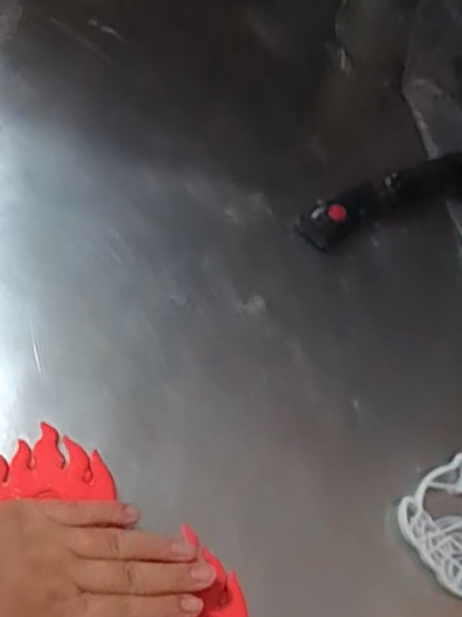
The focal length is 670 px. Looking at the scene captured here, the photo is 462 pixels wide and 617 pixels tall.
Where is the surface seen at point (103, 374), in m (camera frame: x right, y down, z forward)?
(-0.089, 0.046, 0.449)

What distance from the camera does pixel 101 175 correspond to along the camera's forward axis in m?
0.515

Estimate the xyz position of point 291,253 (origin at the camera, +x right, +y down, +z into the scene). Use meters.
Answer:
(0.040, -0.039, 0.506)

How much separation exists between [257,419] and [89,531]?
0.142 meters

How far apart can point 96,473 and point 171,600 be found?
0.094m

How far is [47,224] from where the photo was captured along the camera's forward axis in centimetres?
48.4

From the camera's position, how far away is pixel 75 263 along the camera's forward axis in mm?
475

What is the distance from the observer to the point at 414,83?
0.583 meters

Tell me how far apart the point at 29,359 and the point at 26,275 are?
6.5 cm

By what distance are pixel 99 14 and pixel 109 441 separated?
0.386 metres

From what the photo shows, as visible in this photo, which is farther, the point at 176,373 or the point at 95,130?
the point at 95,130

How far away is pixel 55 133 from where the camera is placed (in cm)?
52.4

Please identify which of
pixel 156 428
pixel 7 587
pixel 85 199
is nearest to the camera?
pixel 7 587

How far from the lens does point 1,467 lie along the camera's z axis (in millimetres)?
402

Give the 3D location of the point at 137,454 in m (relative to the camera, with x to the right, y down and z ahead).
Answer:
(-0.063, 0.097, 0.435)

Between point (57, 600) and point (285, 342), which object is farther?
point (285, 342)

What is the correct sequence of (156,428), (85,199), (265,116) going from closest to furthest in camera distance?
(156,428)
(85,199)
(265,116)

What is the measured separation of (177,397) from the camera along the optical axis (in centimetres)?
45.2

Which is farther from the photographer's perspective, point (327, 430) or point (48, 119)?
point (48, 119)

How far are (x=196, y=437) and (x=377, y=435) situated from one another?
12.3cm

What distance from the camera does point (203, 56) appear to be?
583 millimetres

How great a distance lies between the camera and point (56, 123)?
52.9cm

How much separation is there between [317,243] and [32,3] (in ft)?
1.113
